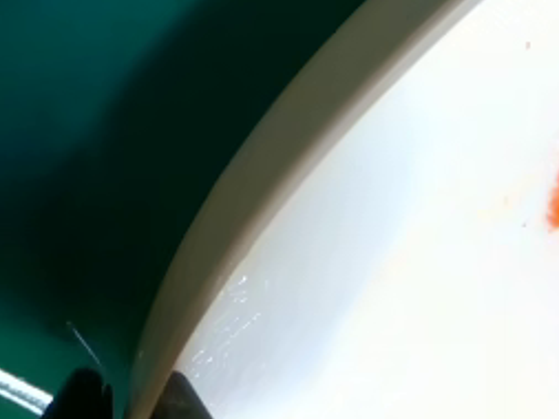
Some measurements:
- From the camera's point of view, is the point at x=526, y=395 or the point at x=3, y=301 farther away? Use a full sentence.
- Checking the point at x=3, y=301 against the point at x=526, y=395, the farther from the camera turns out to be the point at x=526, y=395.
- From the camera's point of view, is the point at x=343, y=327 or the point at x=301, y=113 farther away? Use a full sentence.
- Checking the point at x=301, y=113 against the point at x=343, y=327, the farther from the camera turns out to be the point at x=343, y=327.
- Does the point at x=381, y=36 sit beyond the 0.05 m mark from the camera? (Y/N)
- Y
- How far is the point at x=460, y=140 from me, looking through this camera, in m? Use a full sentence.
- The distance from the camera to the point at x=460, y=140 is 0.098 m.
